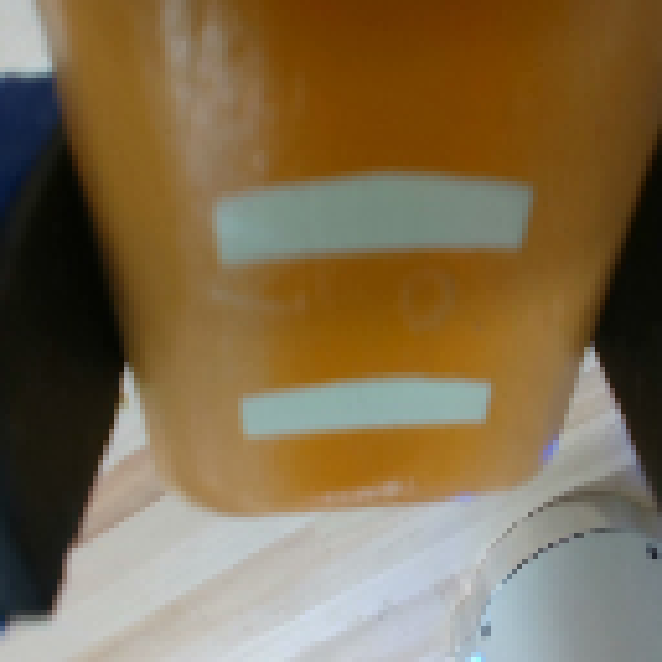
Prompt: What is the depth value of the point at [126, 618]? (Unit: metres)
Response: 0.445 m

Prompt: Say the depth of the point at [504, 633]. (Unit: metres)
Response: 0.435 m

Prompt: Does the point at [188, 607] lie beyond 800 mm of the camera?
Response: No

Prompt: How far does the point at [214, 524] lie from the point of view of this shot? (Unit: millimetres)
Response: 406 mm

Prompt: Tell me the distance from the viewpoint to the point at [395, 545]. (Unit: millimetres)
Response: 437 mm

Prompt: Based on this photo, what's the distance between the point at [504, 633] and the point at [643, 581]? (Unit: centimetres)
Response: 9.4 cm

